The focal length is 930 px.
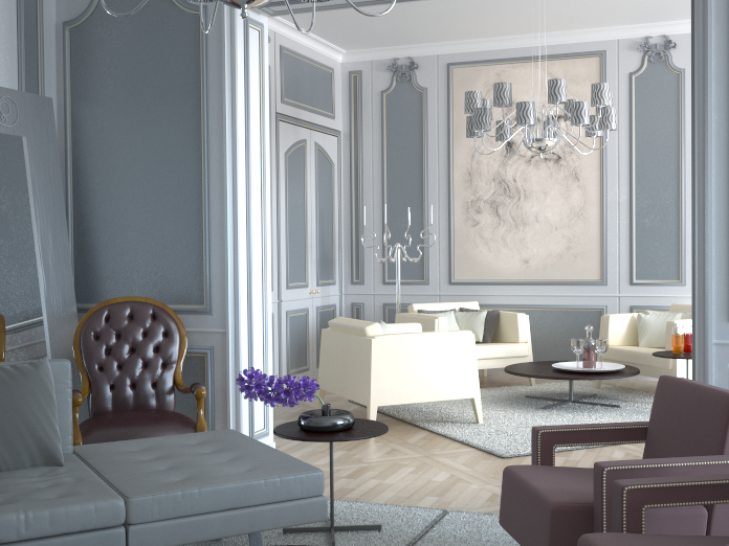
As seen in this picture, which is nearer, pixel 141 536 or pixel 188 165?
pixel 141 536

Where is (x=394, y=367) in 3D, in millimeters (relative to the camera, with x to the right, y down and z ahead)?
(168, 532, 5212)

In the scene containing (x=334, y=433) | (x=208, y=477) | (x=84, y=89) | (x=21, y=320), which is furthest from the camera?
(x=84, y=89)

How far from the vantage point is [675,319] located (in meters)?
6.52

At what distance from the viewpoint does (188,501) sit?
260cm

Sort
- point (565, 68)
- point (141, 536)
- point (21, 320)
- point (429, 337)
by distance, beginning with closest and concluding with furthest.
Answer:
1. point (141, 536)
2. point (21, 320)
3. point (429, 337)
4. point (565, 68)

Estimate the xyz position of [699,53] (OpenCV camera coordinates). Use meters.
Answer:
(1.30, -0.85, 3.57)

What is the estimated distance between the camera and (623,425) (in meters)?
2.93

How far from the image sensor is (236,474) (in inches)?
109

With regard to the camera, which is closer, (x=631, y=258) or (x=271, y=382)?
(x=271, y=382)

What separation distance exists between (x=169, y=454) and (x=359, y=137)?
17.2ft

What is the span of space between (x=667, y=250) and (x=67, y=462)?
5.33 m

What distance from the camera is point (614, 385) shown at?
22.5 feet

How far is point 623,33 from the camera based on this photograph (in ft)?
23.5

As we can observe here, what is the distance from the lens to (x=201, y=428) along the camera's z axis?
3915 millimetres

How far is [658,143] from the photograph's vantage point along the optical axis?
7.09 meters

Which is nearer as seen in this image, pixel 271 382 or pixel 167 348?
pixel 271 382

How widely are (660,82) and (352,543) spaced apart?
509 centimetres

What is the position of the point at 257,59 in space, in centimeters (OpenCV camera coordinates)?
(-52, -103, 449)

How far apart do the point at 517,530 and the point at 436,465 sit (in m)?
1.76

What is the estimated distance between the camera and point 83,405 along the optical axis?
14.8ft

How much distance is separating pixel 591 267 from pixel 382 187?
1.88m

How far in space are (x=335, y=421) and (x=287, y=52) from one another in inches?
175
